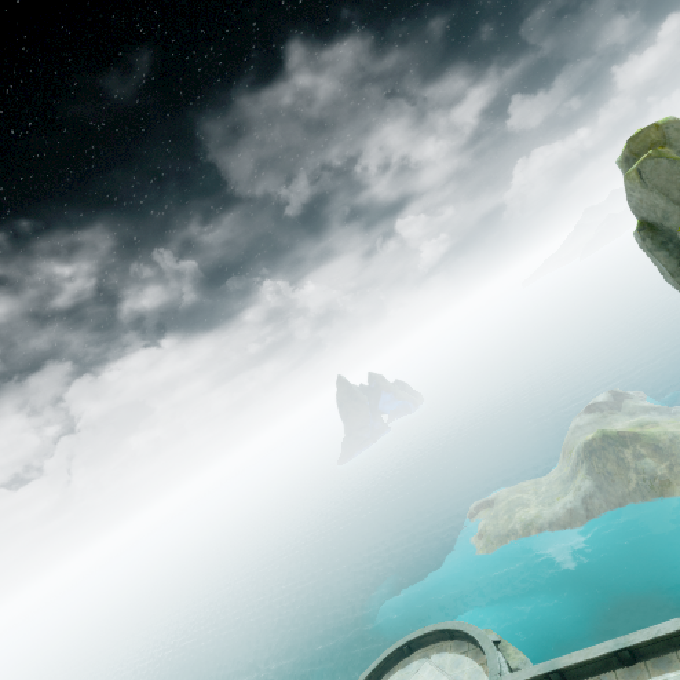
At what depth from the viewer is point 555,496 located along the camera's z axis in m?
62.5

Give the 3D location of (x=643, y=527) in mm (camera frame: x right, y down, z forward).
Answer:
(33539, 20493, 49996)

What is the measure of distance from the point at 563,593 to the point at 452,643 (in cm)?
2565

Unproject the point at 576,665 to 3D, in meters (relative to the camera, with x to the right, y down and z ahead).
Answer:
(12.03, 16.42, 23.54)

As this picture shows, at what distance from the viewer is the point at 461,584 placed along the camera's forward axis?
61459mm

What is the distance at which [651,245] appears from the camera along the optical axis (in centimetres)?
1650

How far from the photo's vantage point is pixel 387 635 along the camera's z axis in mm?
67020

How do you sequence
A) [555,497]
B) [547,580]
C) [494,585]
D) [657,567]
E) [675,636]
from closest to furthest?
1. [675,636]
2. [657,567]
3. [547,580]
4. [494,585]
5. [555,497]

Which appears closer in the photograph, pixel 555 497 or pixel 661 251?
pixel 661 251

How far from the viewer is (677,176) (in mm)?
14637

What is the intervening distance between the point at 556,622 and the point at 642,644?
30201mm

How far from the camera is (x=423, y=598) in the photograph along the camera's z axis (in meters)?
65.8

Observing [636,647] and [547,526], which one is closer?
[636,647]

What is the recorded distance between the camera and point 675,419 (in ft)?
201

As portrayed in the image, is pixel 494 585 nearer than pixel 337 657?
Yes

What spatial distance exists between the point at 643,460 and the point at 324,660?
56.4m

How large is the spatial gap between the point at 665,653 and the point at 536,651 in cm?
2997

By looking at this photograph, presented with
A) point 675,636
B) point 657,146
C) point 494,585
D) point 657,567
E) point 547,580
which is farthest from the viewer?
point 494,585

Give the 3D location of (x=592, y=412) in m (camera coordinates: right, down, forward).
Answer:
(40.18, 11.18, 70.72)

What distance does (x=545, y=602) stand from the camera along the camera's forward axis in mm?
49764

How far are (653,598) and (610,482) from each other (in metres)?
12.7

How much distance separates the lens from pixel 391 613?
68036 millimetres

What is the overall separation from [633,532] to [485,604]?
19.1m
